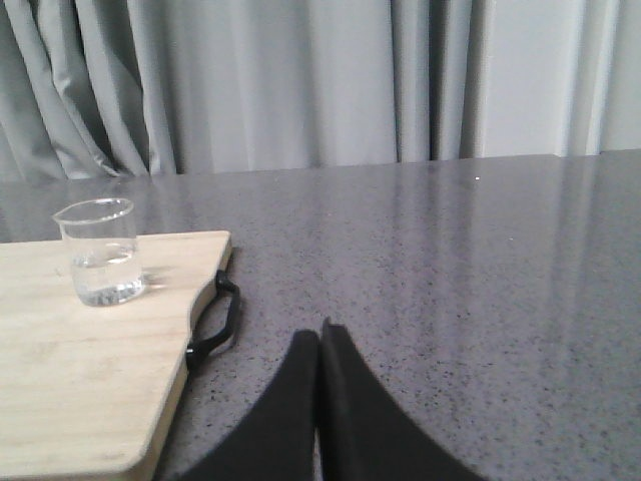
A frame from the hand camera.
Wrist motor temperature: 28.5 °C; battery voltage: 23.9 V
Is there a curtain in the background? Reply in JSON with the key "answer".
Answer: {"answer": "yes"}
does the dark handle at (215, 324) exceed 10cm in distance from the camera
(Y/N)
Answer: Y
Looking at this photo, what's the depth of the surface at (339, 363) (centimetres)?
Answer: 9.4cm
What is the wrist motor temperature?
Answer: 28.5 °C
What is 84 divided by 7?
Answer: 12
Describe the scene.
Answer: A clear, empty-looking glass stands on a pale wooden board at the left of a dark speckled surface. A black curved piece sits at the board's edge, and a dark pointed shape, probably part of the gripper, rises from the bottom of the view. Light grey curtains hang in the background.
